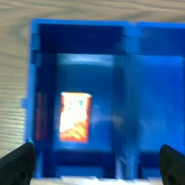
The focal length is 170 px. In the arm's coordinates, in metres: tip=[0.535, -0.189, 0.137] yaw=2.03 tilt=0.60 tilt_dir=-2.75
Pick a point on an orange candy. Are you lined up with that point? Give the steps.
Orange candy: at (74, 116)
Going straight down, the gripper lands at: (90, 131)
Offset right in the image ≈ -0.022 m
Offset up in the image ≈ 0.020 m
Image right, in the arm's axes = (cos(yaw), sin(yaw)) = (cos(2.03), sin(2.03)) = (-0.443, 0.896)
Image up, in the arm's axes = (-sin(yaw), cos(yaw)) = (-0.896, -0.443)
Move = offset right * image right + offset up * image up = -0.022 * (-0.443, 0.896) + 0.020 * (-0.896, -0.443) = (-0.008, -0.029) m
Goal = tip + move = (0.535, -0.189) + (-0.008, -0.029) = (0.527, -0.218) m
Distance to move = sqrt((-0.008)^2 + (-0.029)^2) = 0.030 m
Lined up (within 0.02 m)? 0.030 >= 0.02, so no
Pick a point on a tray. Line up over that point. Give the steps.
Tray: at (82, 28)
Going straight down, the gripper lands at: (90, 131)
Offset right in the image ≈ -0.015 m
Offset up in the image ≈ 0.114 m
Image right, in the arm's axes = (cos(yaw), sin(yaw)) = (cos(2.03), sin(2.03)) = (-0.443, 0.896)
Image up, in the arm's axes = (-sin(yaw), cos(yaw)) = (-0.896, -0.443)
Move = offset right * image right + offset up * image up = -0.015 * (-0.443, 0.896) + 0.114 * (-0.896, -0.443) = (-0.095, -0.064) m
Goal = tip + move = (0.535, -0.189) + (-0.095, -0.064) = (0.440, -0.253) m
Distance to move = sqrt((-0.095)^2 + (-0.064)^2) = 0.115 m
Lined up to begin with (within 0.02 m)? 0.115 >= 0.02, so no
